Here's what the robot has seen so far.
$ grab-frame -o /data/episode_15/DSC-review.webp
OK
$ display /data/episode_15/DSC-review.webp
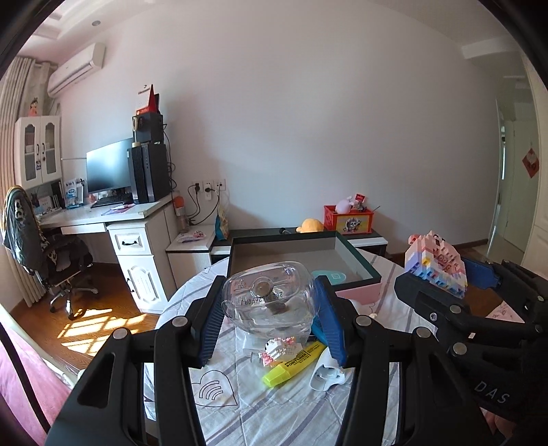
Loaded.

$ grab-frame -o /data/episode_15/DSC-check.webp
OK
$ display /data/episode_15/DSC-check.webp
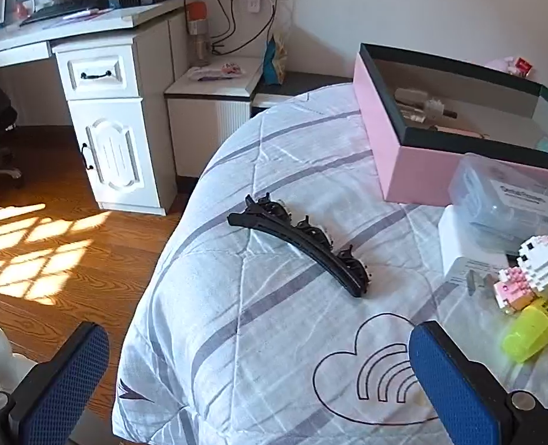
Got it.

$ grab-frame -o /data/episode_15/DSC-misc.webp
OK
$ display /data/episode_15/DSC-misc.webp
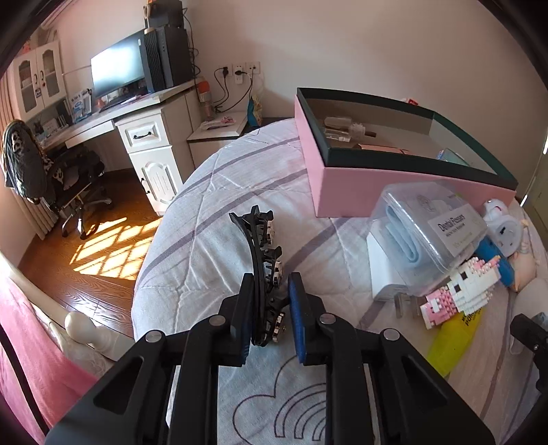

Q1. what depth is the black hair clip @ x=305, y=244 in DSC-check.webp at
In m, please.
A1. about 0.20 meters

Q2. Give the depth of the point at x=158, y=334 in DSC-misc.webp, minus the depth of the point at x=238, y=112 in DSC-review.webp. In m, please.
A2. -1.26 meters

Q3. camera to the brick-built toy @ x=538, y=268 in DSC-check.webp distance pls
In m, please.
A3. about 0.15 meters

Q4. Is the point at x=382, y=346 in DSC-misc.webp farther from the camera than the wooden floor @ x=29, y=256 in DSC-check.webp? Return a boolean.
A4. false

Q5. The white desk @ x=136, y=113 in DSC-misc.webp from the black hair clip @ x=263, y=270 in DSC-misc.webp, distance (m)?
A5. about 1.03 meters

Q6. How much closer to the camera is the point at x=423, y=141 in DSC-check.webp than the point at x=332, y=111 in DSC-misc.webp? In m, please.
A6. 0.08 meters

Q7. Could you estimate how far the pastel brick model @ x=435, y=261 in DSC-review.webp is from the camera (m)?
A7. about 0.10 meters

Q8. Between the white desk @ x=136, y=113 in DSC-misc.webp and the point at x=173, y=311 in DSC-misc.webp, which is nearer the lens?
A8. the point at x=173, y=311 in DSC-misc.webp

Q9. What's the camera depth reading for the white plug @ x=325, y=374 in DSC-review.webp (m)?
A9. about 0.21 meters

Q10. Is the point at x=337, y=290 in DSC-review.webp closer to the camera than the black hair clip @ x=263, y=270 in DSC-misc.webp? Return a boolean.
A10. false

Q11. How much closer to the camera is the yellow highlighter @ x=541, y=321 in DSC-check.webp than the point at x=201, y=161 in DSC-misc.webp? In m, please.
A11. 0.96 meters

